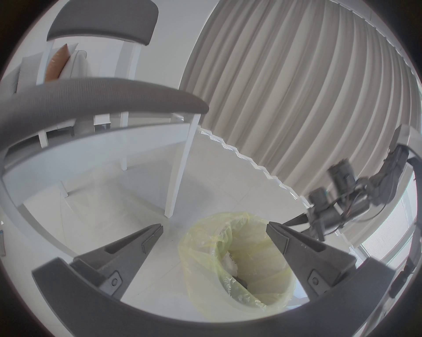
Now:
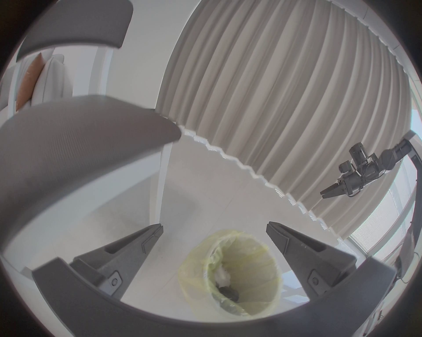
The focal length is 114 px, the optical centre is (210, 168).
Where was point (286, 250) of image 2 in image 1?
on the gripper
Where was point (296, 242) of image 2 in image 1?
on the gripper
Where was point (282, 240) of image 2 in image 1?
on the gripper
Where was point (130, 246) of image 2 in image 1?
on the gripper
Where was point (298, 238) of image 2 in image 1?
on the gripper
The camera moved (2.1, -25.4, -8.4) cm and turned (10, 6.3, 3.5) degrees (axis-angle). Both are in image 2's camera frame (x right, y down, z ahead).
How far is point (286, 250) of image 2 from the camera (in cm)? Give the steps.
Match in image 1: it moves with the camera, so can't triangulate
Estimated depth ≈ 5.8 cm
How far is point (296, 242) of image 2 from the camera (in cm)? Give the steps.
Match in image 1: it moves with the camera, so can't triangulate
Estimated depth ≈ 5.0 cm
